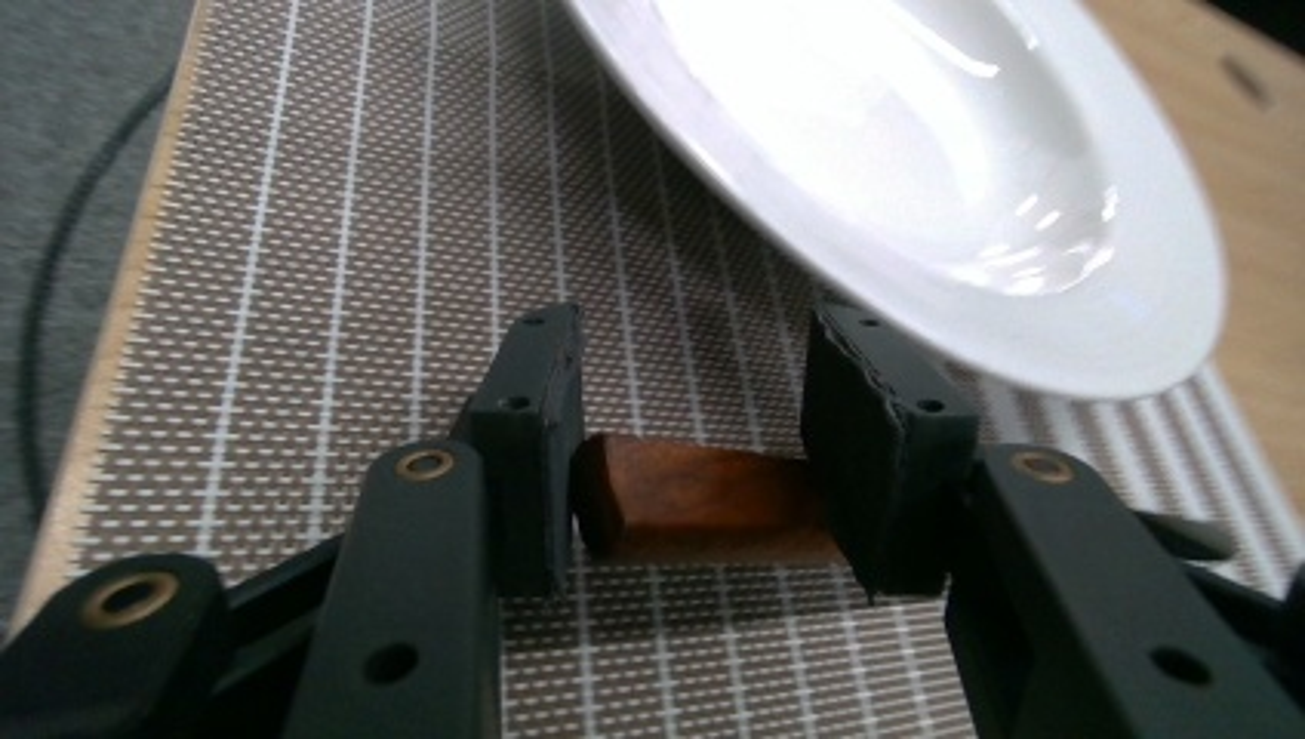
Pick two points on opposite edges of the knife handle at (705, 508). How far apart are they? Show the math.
Real size ≈ 1.6 cm
Opposite edges: (704, 561), (708, 448)
Size in the image = √((708 - 704)² + (561 - 448)²) = 113 px
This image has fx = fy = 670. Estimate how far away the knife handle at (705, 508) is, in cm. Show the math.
Depth = focal length · real size / size in the image = 670 · 1.6 / 113 = 9.5 cm
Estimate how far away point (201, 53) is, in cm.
11.5
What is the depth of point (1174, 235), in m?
0.181
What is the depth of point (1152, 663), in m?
0.050
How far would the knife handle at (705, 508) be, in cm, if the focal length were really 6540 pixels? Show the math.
Depth = focal length · real size / size in the image = 6540 · 1.6 / 113 = 92.6 cm
